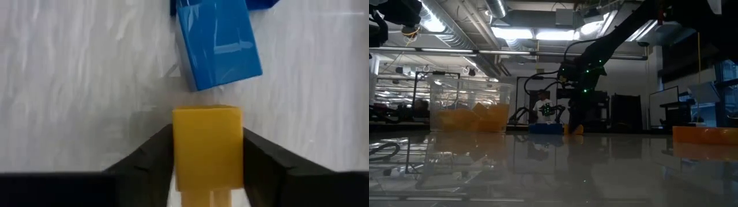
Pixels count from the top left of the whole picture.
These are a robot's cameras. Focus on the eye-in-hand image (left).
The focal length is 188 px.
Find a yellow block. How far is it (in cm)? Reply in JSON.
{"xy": [208, 146], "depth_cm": 8.2}
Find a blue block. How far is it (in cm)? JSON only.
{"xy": [218, 42], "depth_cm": 8.4}
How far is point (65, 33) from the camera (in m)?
0.11
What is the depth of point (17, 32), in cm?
10.9
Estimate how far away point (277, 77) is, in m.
0.12
